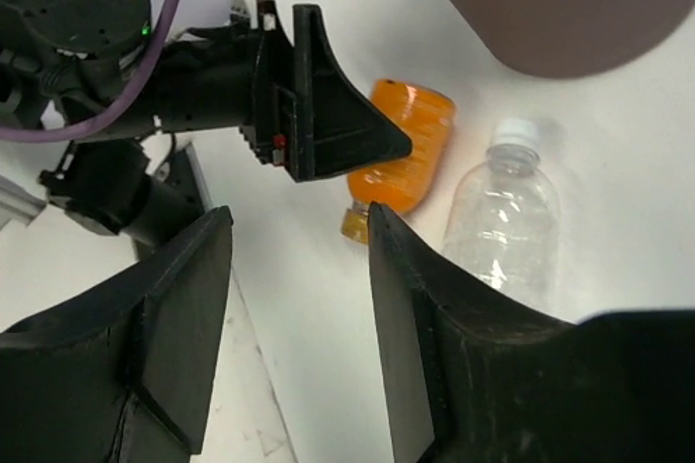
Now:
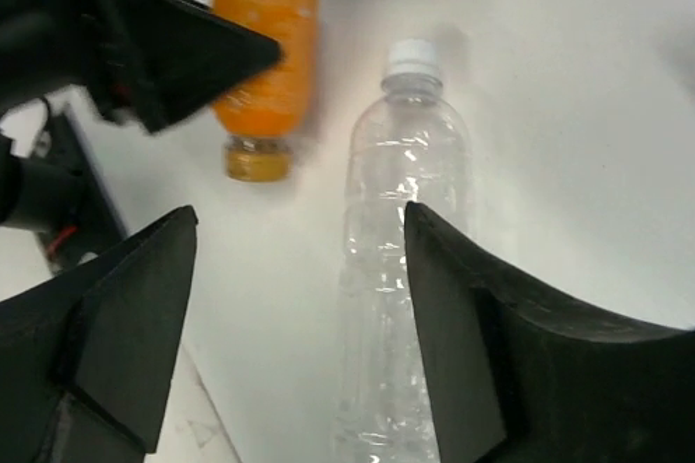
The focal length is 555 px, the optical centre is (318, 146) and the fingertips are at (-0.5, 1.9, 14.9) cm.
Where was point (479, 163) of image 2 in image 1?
[565, 232]
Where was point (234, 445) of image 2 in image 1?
[297, 457]
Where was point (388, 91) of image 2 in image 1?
[491, 157]
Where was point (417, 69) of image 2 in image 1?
[519, 142]
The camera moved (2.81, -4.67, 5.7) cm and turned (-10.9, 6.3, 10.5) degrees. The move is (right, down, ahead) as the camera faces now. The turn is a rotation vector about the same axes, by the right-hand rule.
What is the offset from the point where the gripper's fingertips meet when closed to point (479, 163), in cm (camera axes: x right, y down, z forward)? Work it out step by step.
Same point in image 1: (565, 232)
Lens distortion: small
Corrected for the turn = (565, 232) rotated by (10.9, -6.3, -10.5) degrees = (496, 86)
Parallax in y = 86 - 163 = -77 px
Pixels from centre = 86 - 146 = -60 px
Depth = (focal length * move down - pixels from centre * move ahead) / parallax = (555 * (-4.67) - (-60) * 5.7) / (-77) = (-2591.85 - (-342)) / (-77) = -2249.85 / (-77) = 29.2 cm
Right of the camera = (x - centre x) * depth / focal length = (479 - 318) * 29.2 / 555 = 8.5 cm
Down from the camera = (y - centre y) * depth / focal length = (163 - 146) * 29.2 / 555 = 0.9 cm
From the fingertips = (right, down, depth) - fingertips = (8.5, 0.9, 29.2) - (-0.5, 1.9, 14.9) = (9.0, -1.0, 14.3) cm
Would closing now pinch that exact spot? no
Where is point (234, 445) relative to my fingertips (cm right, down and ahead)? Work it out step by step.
Same point in image 1: (297, 457)
Lens distortion: small
Corrected for the turn = (297, 457) rotated by (10.9, -6.3, -10.5) degrees = (284, 336)
Parallax in y = 336 - 445 = -109 px
Pixels from centre = 336 - 146 = 190 px
Depth = (focal length * move down - pixels from centre * move ahead) / parallax = (555 * (-4.67) - 190 * 5.7) / (-109) = (-2591.85 - 1083) / (-109) = -3674.85 / (-109) = 33.7 cm
Right of the camera ≈ -5.2 cm
Down from the camera ≈ 18.3 cm
From the fingertips = (right, down, depth) - fingertips = (-5.2, 18.3, 33.7) - (-0.5, 1.9, 14.9) = (-4.7, 16.4, 18.8) cm
Would closing now pinch that exact spot? no
